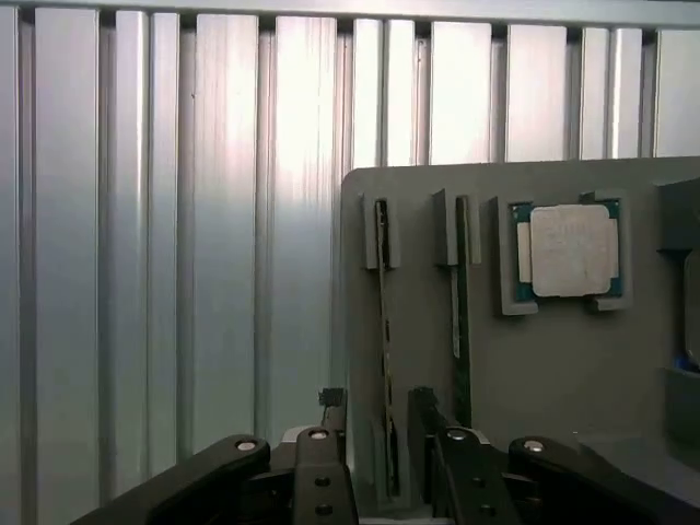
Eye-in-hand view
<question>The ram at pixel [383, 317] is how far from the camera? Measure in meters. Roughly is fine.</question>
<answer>0.21</answer>
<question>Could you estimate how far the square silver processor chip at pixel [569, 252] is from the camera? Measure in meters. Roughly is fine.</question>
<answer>0.20</answer>
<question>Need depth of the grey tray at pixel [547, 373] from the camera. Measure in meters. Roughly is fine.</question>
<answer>0.22</answer>
